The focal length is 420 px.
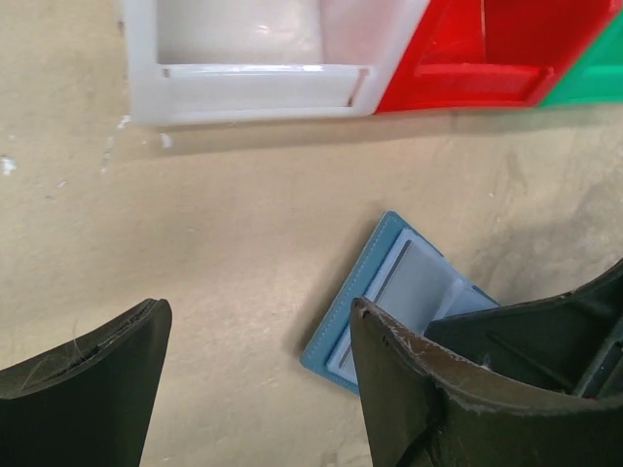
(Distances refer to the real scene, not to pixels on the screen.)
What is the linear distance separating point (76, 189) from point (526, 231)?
302 mm

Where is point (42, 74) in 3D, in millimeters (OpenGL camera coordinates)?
(-122, 72, -180)

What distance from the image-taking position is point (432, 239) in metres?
0.285

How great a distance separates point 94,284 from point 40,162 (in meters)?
0.062

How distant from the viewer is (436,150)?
28.1 cm

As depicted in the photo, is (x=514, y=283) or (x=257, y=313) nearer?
(x=257, y=313)

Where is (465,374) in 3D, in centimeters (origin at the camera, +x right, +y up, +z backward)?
(2.9, -2.7, -8.2)

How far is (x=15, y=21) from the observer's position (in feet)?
0.569

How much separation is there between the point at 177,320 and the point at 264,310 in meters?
0.048

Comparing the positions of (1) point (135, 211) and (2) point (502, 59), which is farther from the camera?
(2) point (502, 59)

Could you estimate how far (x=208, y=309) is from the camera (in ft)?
0.727

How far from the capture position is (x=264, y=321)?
0.776ft

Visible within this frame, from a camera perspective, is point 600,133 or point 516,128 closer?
point 516,128

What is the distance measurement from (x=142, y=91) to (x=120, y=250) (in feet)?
0.265

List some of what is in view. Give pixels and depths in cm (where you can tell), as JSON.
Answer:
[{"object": "bins", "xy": [484, 58]}, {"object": "table", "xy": [8, 224], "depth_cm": 17.8}]

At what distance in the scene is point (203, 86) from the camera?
0.559ft

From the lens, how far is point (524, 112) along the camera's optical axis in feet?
1.024

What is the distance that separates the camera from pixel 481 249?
305 mm
